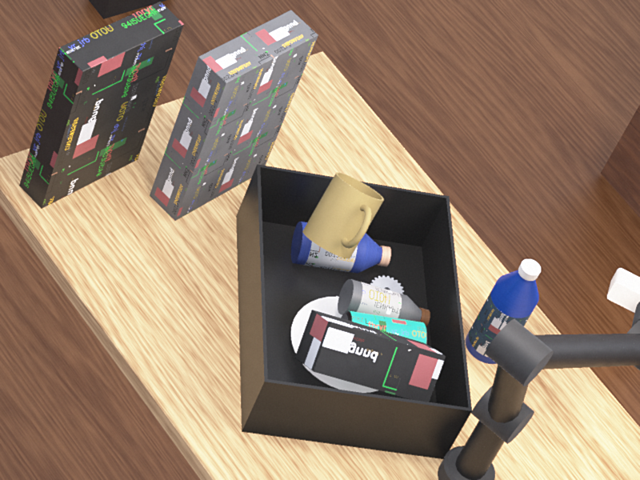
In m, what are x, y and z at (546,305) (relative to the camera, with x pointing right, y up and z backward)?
(0.474, -0.137, -4.702)

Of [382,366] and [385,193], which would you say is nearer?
[382,366]

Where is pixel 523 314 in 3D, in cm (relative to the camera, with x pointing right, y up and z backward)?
(29.6, -10.9, -326.2)

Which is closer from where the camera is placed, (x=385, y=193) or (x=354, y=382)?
(x=354, y=382)

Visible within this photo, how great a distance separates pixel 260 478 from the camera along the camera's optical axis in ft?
10.136

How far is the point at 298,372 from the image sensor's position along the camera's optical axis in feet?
10.582

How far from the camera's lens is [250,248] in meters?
3.261

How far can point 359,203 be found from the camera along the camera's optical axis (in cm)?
323.2

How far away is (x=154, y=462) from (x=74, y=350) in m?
0.282

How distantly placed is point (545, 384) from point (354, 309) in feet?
1.076

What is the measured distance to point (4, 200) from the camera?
3292 mm

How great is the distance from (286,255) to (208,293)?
152 mm

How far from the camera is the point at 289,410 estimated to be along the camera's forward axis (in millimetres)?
3098

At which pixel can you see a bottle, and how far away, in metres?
(504,308), 3.256 metres

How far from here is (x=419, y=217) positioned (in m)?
3.403

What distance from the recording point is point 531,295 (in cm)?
324.9

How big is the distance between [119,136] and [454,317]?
559 mm

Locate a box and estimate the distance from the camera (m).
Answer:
(100, 103), 3.181 m
